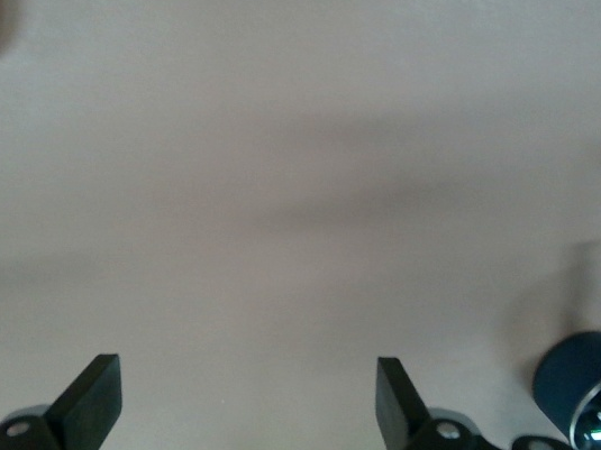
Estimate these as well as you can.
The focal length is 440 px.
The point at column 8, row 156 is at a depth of 42.6 cm.
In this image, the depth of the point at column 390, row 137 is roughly 49.5 cm.
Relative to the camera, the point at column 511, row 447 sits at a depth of 10.4 cm.
